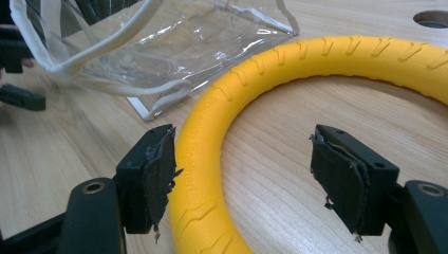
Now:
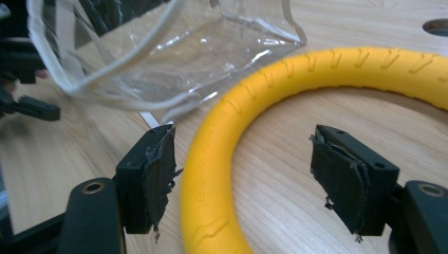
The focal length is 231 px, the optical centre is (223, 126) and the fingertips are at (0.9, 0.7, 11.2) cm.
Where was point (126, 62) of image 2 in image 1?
[111, 42]
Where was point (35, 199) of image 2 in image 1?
[21, 188]
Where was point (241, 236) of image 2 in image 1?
[229, 220]
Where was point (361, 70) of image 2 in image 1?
[352, 58]
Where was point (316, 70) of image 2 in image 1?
[307, 58]
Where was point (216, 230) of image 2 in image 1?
[203, 213]
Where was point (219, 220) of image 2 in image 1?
[207, 204]
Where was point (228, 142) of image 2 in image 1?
[218, 129]
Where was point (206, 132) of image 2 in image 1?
[196, 118]
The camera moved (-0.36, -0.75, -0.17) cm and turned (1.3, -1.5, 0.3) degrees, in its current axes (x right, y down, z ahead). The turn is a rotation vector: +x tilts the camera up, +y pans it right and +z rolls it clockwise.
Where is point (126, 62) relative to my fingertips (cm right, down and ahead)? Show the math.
In image 1: (111, 42)
Lens distortion: small
With the camera's turn undone = (111, 42) rotated by (-1.3, 1.5, -0.3) degrees = (119, 49)
Shift in y = 49 − 62 = -13 px
Pixels from centre = 49 − 126 = -77 px
Depth = (focal length × move down − pixels from centre × move ahead) ÷ shift = (231 × (-0.75) − (-77) × (-0.17)) ÷ (-13) = (-173.25 − 13.09) ÷ (-13) = -186.34 ÷ (-13) = 14.3 cm
Right of the camera = (x − centre x) × depth ÷ focal length = (126 − 223) × 14.3 ÷ 231 = -6.0 cm
Down from the camera = (y − centre y) × depth ÷ focal length = (62 − 126) × 14.3 ÷ 231 = -4.0 cm
Offset = (right, down, depth) − fingertips = (-6.0, -4.0, 14.3) − (0.9, 0.7, 11.2) = (-6.9, -4.7, 3.1) cm
Between the fingers? no
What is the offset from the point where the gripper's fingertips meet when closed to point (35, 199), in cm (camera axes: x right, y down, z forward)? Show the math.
In image 1: (21, 188)
Lens distortion: small
With the camera's turn undone = (21, 188) rotated by (-1.3, 1.5, -0.3) degrees = (31, 193)
Shift in y = 193 − 199 = -6 px, too small to triangulate
Depth by eye ≈ 24.1 cm
Right of the camera ≈ -19.9 cm
Down from the camera ≈ 7.7 cm
Offset = (right, down, depth) − fingertips = (-19.9, 7.7, 24.1) − (0.9, 0.7, 11.2) = (-20.8, 7.0, 12.9) cm
Between the fingers? no
